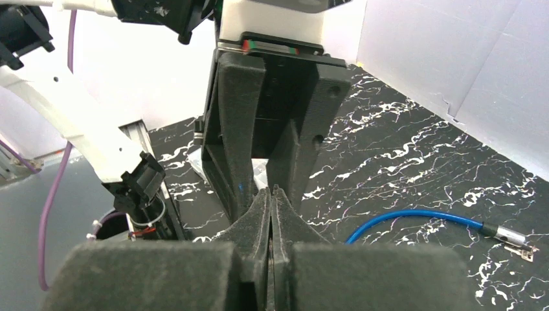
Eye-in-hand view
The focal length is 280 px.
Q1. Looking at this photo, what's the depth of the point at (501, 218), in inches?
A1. 20.8 inches

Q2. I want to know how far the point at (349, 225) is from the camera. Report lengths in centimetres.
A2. 52.7 centimetres

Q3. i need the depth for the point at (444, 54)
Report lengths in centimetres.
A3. 70.4 centimetres

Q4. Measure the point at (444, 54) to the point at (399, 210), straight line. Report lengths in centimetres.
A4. 44.1 centimetres

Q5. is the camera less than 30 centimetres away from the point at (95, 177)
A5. nope

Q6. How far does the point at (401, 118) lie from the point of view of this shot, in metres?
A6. 0.747 metres

